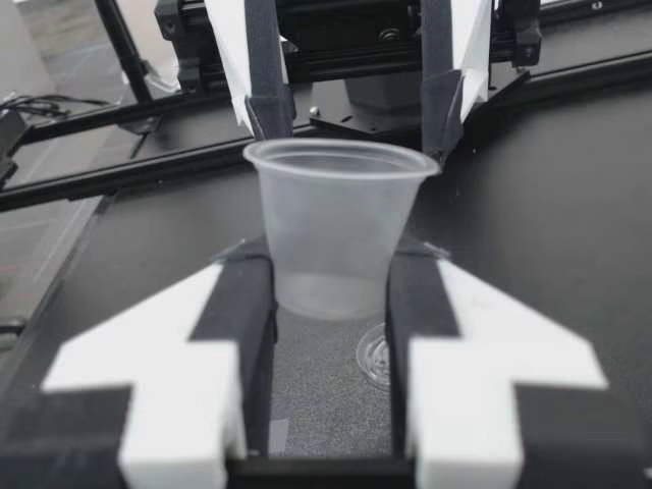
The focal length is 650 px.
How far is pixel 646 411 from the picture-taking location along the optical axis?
0.306 meters

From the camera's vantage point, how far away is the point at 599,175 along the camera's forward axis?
18.31 inches

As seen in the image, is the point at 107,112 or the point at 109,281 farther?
the point at 107,112

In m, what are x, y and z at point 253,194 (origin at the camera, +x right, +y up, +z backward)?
(-0.062, 0.053, -0.576)

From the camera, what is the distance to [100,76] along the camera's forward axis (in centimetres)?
360.6

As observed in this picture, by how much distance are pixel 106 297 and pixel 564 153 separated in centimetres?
37.2

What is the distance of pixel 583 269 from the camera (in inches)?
15.45

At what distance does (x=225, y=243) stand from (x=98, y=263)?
0.117 m

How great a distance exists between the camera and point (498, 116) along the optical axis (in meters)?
0.576

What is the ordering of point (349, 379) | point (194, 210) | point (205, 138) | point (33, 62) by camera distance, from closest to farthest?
point (349, 379), point (194, 210), point (205, 138), point (33, 62)

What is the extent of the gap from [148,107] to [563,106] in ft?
1.627

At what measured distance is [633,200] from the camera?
1.421 feet

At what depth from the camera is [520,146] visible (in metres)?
0.526

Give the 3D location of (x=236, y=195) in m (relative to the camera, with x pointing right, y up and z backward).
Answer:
(-0.077, 0.053, -0.583)

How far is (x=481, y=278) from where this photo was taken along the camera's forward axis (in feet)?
1.343

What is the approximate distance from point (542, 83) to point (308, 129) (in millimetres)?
214

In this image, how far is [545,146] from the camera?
0.515m

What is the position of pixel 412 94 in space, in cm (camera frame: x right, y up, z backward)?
(7.8, 14.0, -56.9)

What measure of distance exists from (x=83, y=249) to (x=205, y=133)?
0.207m

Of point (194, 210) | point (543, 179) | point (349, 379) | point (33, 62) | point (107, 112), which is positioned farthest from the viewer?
point (33, 62)

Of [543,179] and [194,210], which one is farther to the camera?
[194,210]

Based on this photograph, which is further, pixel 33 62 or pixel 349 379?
pixel 33 62

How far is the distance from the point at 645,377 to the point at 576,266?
0.305 ft
